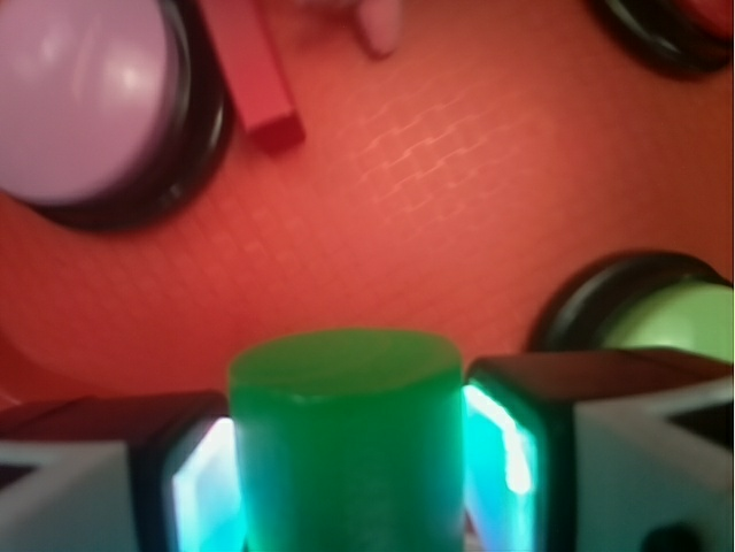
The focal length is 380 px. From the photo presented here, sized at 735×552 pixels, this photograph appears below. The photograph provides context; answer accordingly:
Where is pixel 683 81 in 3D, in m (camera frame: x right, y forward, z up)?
(0.126, 0.127, 0.076)

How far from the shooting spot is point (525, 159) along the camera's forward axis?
0.425 ft

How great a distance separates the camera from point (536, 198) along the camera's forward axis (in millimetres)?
131

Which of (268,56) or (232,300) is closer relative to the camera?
(268,56)

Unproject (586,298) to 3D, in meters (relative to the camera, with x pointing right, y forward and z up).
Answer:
(0.077, 0.120, -0.006)

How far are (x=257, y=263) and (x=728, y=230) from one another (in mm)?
183

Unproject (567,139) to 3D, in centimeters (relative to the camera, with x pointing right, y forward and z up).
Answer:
(7.7, 12.9, 5.0)

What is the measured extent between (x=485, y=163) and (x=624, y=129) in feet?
0.18

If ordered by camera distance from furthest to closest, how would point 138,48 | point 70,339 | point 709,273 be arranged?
point 70,339
point 709,273
point 138,48

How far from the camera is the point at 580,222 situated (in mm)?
132

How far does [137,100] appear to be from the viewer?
94mm

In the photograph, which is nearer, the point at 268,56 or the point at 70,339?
the point at 268,56

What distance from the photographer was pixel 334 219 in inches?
5.17

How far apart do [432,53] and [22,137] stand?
0.415ft

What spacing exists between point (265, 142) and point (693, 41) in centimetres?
14.8

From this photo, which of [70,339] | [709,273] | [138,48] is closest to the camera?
[138,48]

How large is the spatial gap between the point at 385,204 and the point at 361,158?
0.69 inches

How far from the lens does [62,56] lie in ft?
0.30

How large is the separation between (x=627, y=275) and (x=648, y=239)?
0.03 m

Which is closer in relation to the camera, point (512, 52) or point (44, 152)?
point (44, 152)

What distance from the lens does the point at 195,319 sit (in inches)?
5.31

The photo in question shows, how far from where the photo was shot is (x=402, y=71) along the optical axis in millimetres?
125

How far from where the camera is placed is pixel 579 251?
134mm
